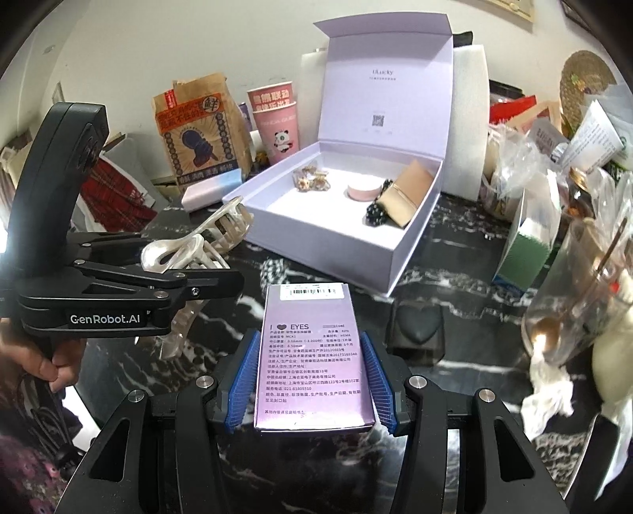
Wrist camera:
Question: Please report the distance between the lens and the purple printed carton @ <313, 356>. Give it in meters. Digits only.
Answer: 0.111

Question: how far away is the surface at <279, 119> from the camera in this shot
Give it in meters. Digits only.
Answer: 0.375

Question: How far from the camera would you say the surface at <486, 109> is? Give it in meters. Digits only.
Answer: 0.213

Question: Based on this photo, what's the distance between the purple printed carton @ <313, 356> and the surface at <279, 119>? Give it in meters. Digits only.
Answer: 0.412

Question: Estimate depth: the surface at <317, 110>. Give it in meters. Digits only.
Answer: 0.381

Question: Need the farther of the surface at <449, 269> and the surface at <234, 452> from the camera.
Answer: surface at <449, 269>

